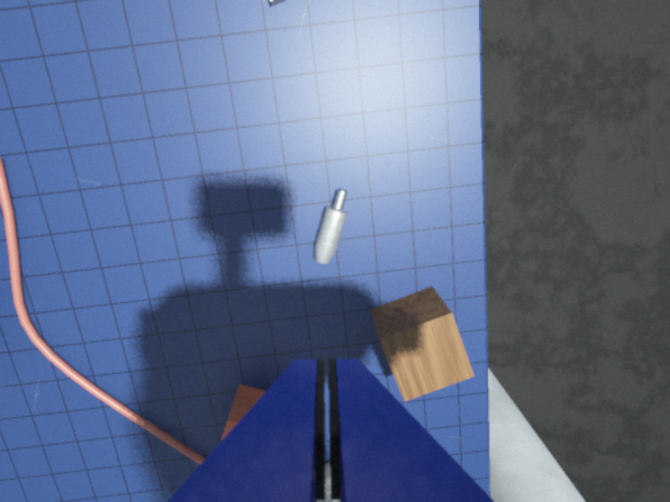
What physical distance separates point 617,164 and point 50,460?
128.7cm

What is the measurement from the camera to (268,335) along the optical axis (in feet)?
0.81

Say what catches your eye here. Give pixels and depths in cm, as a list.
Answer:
- plug (331, 229): 22.0 cm
- block (422, 343): 21.0 cm

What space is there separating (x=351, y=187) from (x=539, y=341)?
1.20 m

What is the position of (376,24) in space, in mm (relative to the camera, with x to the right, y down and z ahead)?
(20, -110, 206)

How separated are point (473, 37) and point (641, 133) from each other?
1147 mm

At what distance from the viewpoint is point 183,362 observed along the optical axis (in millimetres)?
250

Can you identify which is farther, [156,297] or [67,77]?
[156,297]

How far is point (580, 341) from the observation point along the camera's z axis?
1.24 m

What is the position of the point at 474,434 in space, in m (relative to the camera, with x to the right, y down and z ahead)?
(0.089, 0.117, 0.271)

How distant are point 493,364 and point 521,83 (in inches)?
30.44

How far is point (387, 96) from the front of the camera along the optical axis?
21.5 cm

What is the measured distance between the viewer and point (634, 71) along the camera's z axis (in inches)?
41.02

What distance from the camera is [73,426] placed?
25.9 cm

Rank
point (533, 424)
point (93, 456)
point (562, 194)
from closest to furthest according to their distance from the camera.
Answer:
point (93, 456) → point (562, 194) → point (533, 424)

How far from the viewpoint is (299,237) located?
0.763 ft

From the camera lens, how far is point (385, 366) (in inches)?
10.05

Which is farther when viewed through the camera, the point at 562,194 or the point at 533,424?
the point at 533,424
